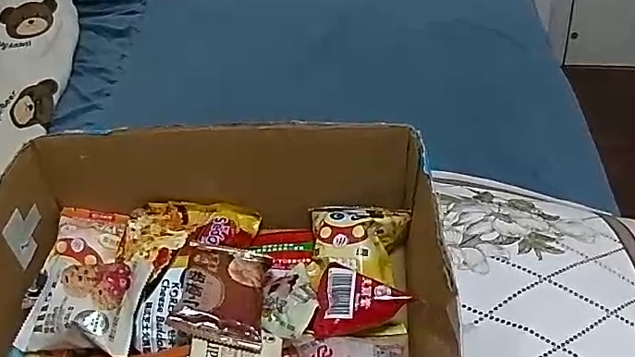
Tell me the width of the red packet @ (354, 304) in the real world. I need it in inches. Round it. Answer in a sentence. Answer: From the image, the width of the red packet @ (354, 304) is estimated at 2 inches.
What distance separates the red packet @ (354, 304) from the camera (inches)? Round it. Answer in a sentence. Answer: Looking through the camera, the red packet @ (354, 304) is about 16 inches away.
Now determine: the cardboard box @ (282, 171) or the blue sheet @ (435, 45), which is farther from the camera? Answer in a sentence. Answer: In this photo, of the cardboard box @ (282, 171) and the blue sheet @ (435, 45), the more distant one is the blue sheet.
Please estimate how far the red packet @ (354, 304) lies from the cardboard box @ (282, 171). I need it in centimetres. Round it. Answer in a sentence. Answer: A string stretched from the red packet @ (354, 304) to the cardboard box @ (282, 171) would measure 14 centimetres.
